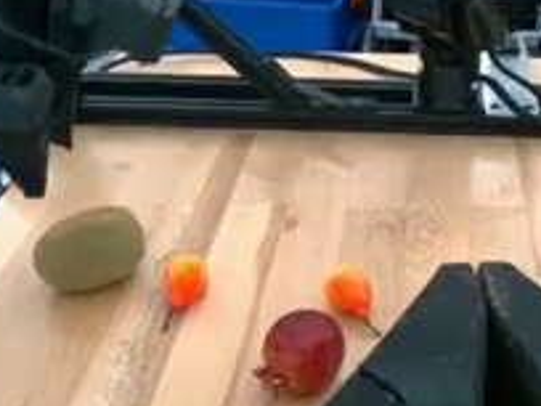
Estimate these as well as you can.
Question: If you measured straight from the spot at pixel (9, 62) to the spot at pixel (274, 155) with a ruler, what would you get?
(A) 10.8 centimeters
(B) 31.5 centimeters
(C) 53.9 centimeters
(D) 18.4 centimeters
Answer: (B)

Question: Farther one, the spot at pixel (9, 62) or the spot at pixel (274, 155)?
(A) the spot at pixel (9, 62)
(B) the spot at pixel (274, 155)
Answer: (B)

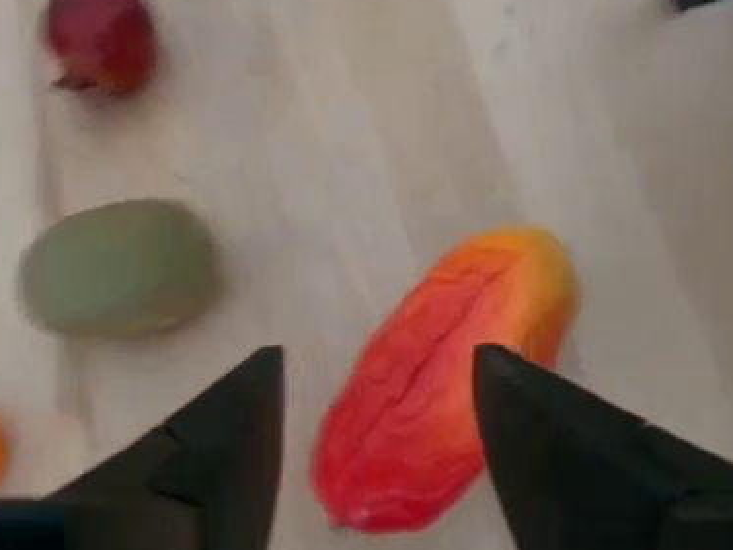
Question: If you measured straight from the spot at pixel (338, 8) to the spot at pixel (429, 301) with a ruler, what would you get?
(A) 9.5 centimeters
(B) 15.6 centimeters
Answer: (B)

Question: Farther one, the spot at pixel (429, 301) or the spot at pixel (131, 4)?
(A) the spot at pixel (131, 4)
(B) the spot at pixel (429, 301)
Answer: (A)

